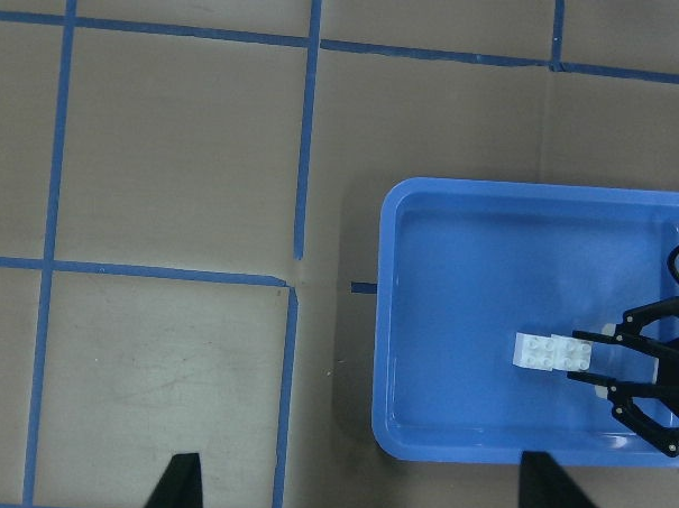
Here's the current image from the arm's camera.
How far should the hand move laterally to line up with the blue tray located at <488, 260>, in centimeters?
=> right: 15.3 centimeters
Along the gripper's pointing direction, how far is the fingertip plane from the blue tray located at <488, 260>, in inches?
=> 14.7 inches
